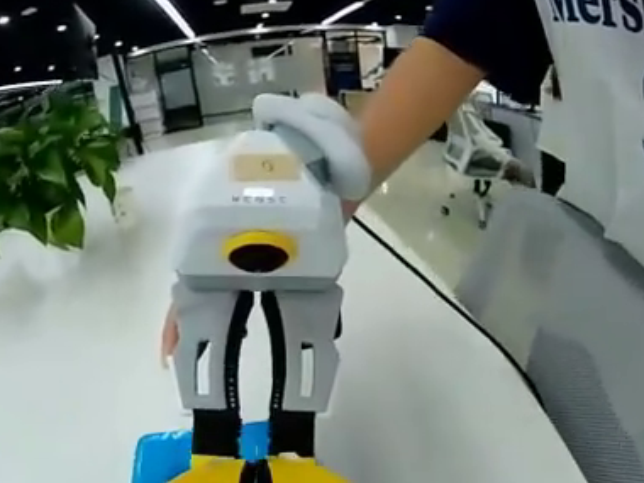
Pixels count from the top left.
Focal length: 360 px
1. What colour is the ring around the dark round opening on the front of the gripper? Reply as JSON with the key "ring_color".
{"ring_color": "yellow"}
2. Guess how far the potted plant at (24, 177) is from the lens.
The distance from the camera to the potted plant at (24, 177) comes out to 0.383 m.
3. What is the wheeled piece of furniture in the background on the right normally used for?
Sitting on
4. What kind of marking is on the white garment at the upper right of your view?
Dark printed lettering
